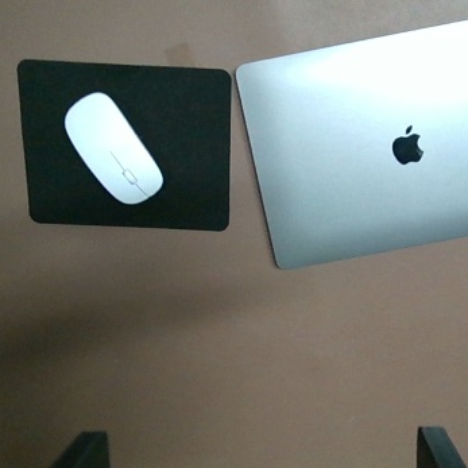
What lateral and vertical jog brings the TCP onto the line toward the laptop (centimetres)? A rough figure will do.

12cm to the right, then 13cm up

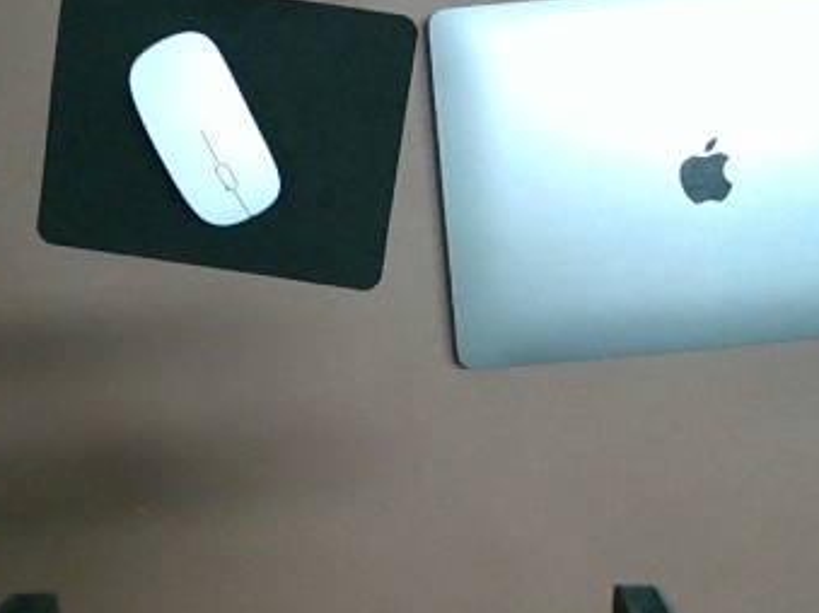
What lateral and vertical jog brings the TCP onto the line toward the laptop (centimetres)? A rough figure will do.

18cm to the right, then 8cm up

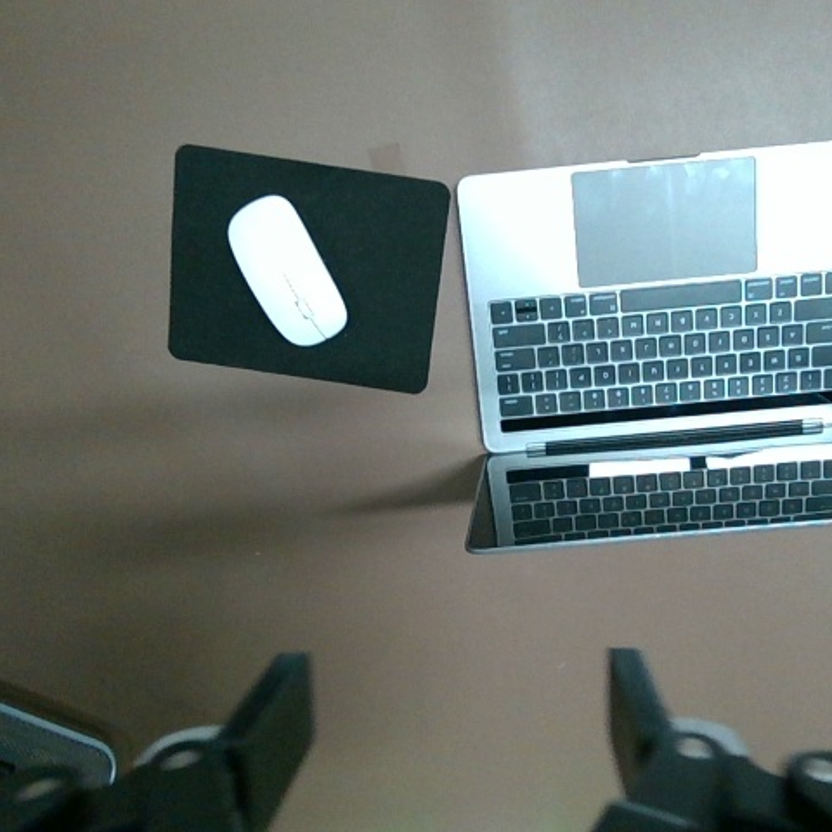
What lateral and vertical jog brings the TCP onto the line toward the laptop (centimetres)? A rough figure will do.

14cm to the right, then 12cm up

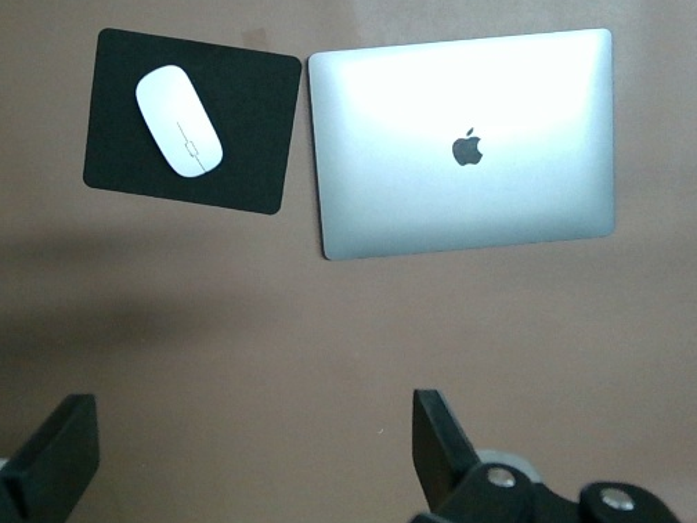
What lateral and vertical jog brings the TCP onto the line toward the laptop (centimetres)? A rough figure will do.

18cm to the right, then 8cm up

